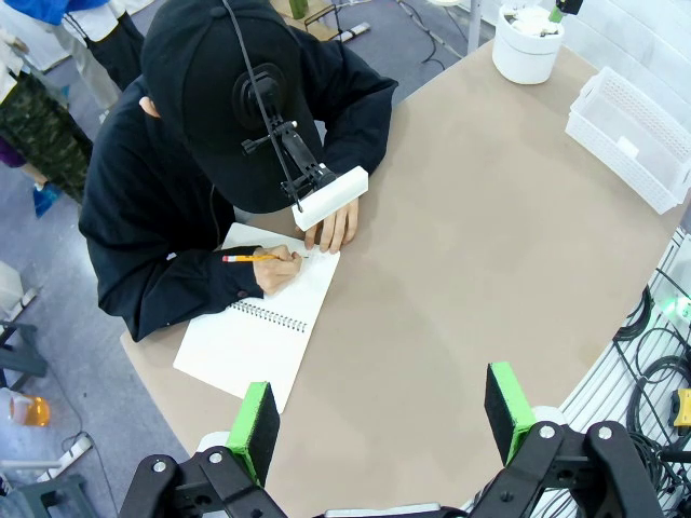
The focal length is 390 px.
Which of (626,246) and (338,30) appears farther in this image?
(338,30)

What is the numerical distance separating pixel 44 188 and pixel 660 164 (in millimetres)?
2820

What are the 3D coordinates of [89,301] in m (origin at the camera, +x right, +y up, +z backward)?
(-1.285, -0.184, -1.665)

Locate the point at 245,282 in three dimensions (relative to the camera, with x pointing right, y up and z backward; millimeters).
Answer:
(-155, -27, -596)

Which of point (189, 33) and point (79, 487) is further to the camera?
point (79, 487)

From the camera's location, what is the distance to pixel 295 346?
23.74 inches

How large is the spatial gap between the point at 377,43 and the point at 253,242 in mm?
1907

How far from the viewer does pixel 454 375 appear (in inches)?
22.13

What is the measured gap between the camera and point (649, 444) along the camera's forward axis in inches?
21.93

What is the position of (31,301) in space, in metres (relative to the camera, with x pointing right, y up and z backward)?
(-1.789, -0.209, -1.715)

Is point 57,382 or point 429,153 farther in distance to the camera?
point 57,382

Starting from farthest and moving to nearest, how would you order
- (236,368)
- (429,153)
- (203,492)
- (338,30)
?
(338,30) → (429,153) → (236,368) → (203,492)

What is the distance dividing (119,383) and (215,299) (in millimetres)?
1308

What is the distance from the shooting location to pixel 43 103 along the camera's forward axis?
1264 millimetres

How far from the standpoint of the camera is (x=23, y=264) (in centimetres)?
180.7

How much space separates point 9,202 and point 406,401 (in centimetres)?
294.7

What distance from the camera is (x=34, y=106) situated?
47.53 inches

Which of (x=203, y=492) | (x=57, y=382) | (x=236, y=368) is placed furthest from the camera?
(x=57, y=382)

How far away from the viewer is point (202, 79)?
1.226ft

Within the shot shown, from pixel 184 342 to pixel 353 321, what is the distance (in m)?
0.295

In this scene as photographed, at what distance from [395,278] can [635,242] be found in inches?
18.25

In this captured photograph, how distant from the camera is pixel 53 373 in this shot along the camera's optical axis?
1559mm

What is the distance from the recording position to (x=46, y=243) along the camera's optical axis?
1.826 meters
